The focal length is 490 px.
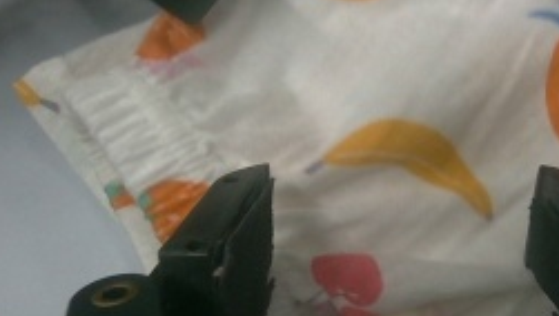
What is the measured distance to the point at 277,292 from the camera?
95 mm

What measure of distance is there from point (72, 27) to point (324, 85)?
0.435 feet

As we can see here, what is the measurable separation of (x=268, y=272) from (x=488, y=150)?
0.192ft

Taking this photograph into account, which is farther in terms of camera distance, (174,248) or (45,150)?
(45,150)

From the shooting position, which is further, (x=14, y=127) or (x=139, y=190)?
(x=14, y=127)

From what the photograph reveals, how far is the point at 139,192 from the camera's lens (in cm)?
11.6

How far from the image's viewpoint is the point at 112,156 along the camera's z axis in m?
0.13

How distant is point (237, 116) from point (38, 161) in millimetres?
89

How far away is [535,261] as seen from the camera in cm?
8.4

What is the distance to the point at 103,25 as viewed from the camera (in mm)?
207

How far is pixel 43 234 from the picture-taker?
0.16 metres

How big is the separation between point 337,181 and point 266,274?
25mm

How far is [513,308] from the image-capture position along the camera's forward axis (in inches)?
3.35

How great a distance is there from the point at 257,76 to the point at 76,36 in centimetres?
10.2

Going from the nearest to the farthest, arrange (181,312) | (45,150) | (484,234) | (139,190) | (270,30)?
(181,312) < (484,234) < (139,190) < (270,30) < (45,150)

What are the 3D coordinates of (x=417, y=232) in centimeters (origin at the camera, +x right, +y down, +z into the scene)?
(2.8, 1.5, 9.4)

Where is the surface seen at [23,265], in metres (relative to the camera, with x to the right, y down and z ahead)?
(-0.076, 0.033, 0.157)

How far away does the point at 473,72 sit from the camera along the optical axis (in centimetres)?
11.9

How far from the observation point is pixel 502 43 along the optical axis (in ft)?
0.40

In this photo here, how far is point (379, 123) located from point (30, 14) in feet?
0.57

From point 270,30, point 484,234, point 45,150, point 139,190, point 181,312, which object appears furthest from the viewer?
point 45,150

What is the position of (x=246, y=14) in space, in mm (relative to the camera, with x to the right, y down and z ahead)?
(-9, -43, 152)

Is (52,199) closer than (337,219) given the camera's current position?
No
